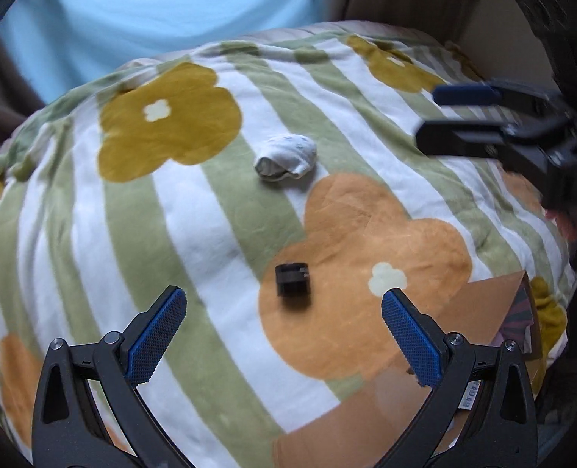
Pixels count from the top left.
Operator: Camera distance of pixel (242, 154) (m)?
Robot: Pixel (242, 154) sits about 0.30 m away.
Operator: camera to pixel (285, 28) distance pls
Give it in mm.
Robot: Somewhere near 515 mm.
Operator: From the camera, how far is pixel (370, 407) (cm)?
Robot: Somewhere near 19 cm.
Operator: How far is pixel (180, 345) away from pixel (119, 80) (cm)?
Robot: 54 cm or so.
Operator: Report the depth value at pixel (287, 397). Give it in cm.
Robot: 20 cm or so.
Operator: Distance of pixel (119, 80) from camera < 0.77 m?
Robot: yes
